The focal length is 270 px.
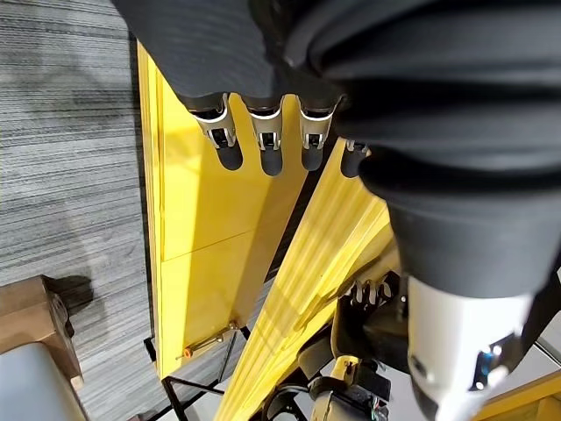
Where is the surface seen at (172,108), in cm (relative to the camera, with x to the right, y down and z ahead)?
(-18.1, -18.7, 43.5)

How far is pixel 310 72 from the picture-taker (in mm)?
65

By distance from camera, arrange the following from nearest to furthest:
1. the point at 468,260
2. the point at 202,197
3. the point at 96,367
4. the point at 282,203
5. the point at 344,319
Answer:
the point at 468,260, the point at 344,319, the point at 202,197, the point at 282,203, the point at 96,367

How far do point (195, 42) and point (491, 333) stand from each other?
10.6 cm

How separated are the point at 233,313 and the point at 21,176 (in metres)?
0.795

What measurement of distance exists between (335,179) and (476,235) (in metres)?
0.143

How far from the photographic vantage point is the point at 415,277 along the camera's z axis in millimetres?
75

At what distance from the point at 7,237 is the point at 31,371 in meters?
0.278

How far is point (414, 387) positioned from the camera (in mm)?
103

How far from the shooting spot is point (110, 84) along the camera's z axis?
1.708ft

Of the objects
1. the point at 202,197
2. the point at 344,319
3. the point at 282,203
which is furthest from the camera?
the point at 282,203

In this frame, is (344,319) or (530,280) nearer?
(530,280)

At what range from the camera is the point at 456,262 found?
0.205ft

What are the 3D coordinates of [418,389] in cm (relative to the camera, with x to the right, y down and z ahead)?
(4.6, 5.7, 9.8)

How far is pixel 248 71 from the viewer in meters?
0.077

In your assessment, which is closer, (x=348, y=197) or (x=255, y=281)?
(x=348, y=197)

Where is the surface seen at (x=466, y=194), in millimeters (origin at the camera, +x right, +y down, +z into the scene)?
(34, -6, 52)

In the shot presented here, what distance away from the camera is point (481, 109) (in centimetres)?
4.4

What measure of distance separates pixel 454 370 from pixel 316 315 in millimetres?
247

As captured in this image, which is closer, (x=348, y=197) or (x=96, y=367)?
(x=348, y=197)

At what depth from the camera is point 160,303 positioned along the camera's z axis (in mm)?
752

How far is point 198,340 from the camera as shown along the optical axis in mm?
1056

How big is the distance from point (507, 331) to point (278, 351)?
0.953 ft
